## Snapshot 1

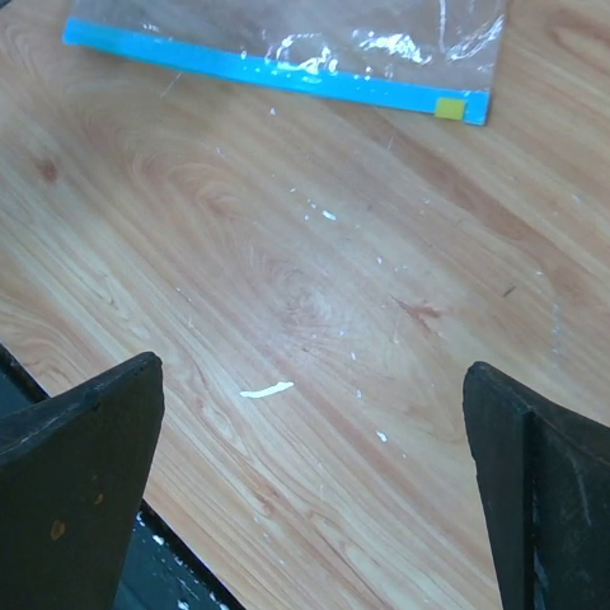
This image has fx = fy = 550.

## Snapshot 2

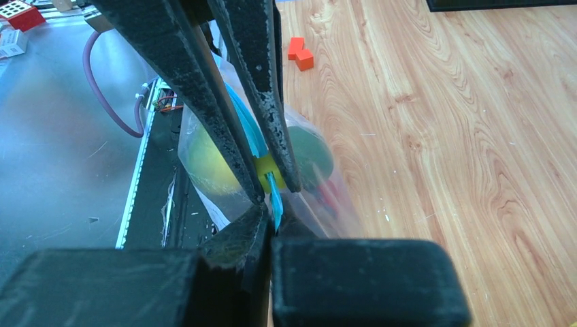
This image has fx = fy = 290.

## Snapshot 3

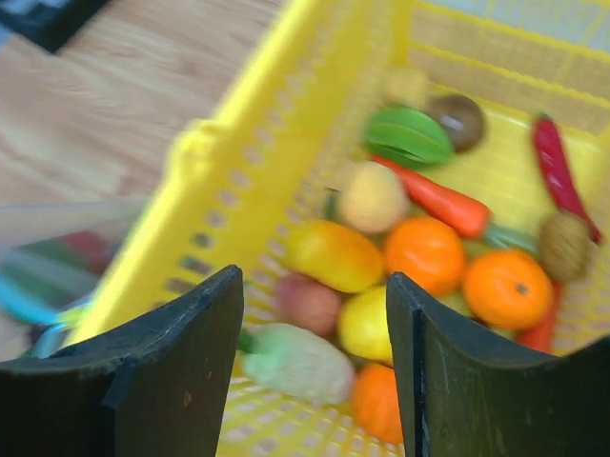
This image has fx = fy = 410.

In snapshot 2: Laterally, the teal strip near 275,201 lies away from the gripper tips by 0.2 centimeters to the right.
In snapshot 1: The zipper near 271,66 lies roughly 22.9 centimeters from the fingertips.
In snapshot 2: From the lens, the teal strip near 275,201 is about 11.3 centimeters away.
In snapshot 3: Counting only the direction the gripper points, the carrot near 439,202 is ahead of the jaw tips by 20.1 centimeters.
